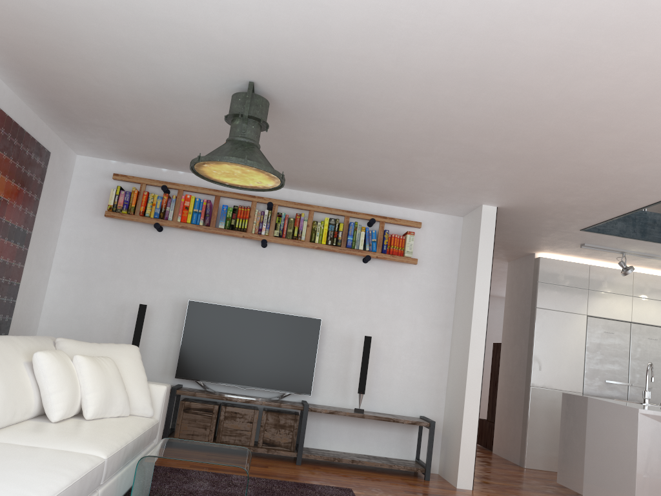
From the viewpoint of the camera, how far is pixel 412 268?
18.7ft

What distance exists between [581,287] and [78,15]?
6066mm

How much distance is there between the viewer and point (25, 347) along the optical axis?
3241mm

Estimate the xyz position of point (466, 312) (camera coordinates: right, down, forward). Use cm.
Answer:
(126, 60, 530)

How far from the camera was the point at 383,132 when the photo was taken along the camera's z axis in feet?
12.9

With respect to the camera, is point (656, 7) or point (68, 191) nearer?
point (656, 7)

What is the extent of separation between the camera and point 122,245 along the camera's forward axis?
542cm

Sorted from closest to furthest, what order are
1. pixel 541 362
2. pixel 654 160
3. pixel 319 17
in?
pixel 319 17
pixel 654 160
pixel 541 362

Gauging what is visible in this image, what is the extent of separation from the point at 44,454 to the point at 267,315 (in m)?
2.98

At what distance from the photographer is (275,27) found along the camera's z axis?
2.82 metres

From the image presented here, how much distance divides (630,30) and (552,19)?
0.34 m

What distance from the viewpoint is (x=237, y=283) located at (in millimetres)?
5483

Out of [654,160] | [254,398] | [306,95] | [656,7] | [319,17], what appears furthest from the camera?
[254,398]

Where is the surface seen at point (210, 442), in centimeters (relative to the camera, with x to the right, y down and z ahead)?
(-103, 166, 491)

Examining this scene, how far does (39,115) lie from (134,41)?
73.6 inches

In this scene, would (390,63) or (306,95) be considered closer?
(390,63)

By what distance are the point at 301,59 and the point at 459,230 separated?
10.5 ft

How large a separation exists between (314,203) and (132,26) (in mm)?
2920

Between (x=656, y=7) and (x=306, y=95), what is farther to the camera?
(x=306, y=95)

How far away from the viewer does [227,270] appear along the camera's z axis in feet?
18.0

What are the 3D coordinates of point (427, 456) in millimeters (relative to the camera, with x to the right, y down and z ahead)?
(855, 1833, 5039)

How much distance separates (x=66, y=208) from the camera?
542 centimetres

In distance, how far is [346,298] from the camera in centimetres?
557
